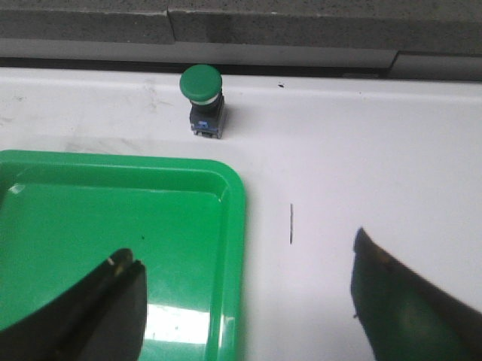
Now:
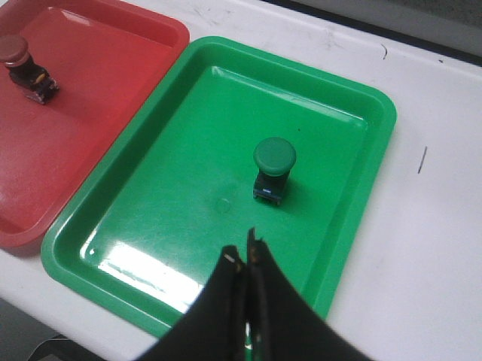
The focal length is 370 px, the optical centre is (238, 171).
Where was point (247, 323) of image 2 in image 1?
on the gripper
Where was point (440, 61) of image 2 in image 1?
[281, 86]
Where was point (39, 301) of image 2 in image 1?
out of view
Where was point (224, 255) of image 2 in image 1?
on the gripper
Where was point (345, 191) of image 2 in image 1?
[215, 301]
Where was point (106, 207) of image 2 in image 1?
out of view
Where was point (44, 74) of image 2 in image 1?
out of view
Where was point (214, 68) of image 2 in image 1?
[15, 186]
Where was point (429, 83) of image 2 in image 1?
[275, 118]
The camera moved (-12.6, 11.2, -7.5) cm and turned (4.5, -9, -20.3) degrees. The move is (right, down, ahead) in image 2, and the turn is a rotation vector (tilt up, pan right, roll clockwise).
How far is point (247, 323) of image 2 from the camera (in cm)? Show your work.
In image 1: it moves with the camera, so can't triangulate
Estimated depth ≈ 9.9 cm
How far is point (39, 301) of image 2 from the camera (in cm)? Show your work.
In image 1: out of view, so can't triangulate
Estimated depth ≈ 34.7 cm
